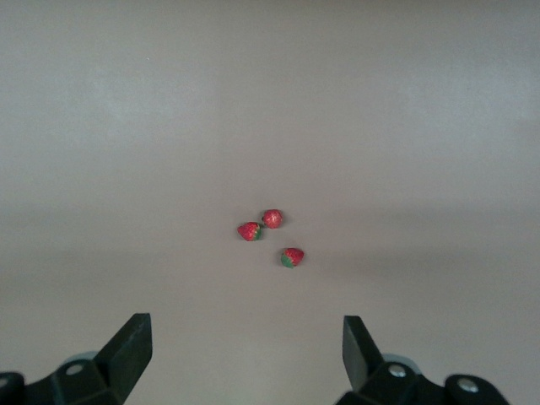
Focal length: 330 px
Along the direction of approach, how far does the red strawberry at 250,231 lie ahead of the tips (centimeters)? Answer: 36.1cm.
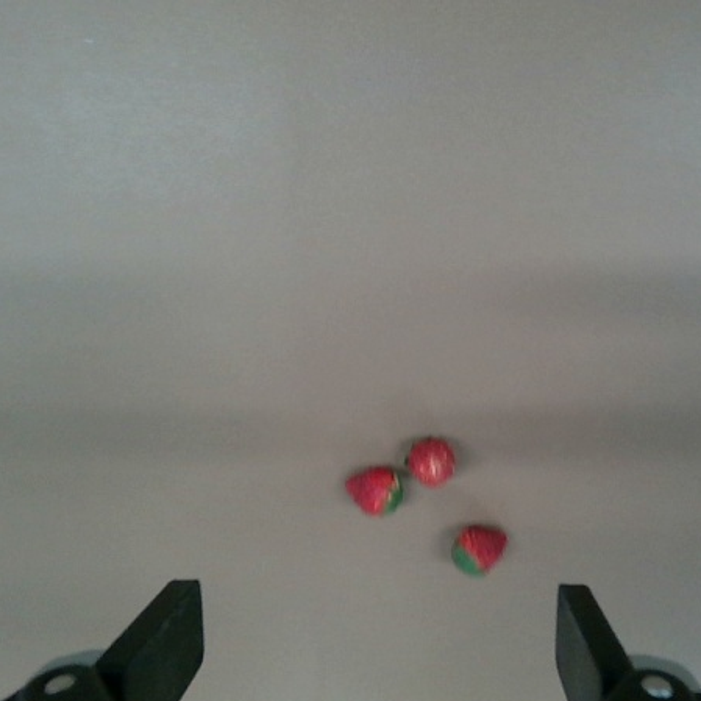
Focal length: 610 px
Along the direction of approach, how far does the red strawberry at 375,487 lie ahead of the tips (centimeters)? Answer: 22.8cm.
